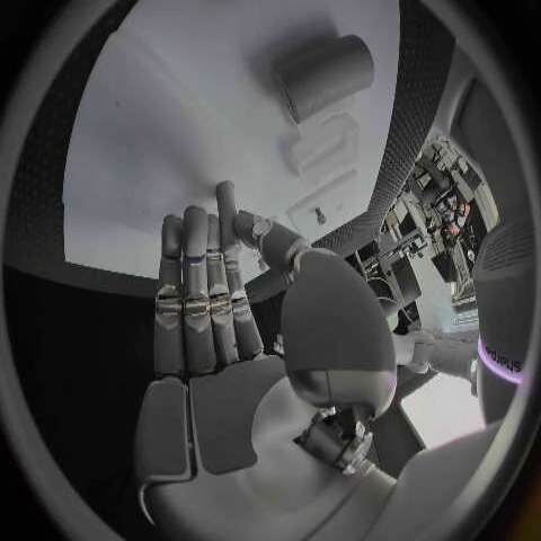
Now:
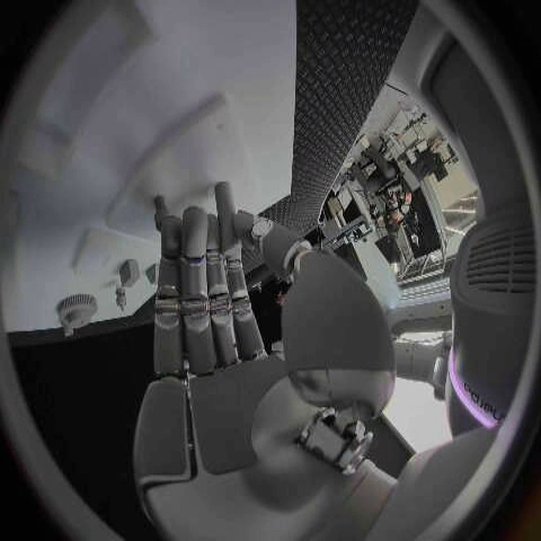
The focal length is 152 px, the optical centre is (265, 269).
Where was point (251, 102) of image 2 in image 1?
[363, 171]
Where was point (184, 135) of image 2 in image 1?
[339, 184]
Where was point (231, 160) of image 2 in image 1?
[348, 194]
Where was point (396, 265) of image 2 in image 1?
[453, 285]
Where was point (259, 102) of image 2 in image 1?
[365, 170]
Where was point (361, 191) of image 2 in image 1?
[416, 203]
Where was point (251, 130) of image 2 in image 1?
[359, 181]
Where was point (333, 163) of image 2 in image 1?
[393, 191]
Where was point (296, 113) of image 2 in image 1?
[377, 170]
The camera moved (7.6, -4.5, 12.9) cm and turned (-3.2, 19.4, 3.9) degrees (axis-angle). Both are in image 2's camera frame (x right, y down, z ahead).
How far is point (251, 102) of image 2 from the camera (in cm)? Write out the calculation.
Match in image 1: (363, 171)
Lens distortion: too large to triangulate
Depth by eye ~ 7.5 cm
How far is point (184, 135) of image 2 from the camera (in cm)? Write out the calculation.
Match in image 1: (339, 184)
Lens distortion: too large to triangulate
Depth by eye ~ 6.8 cm
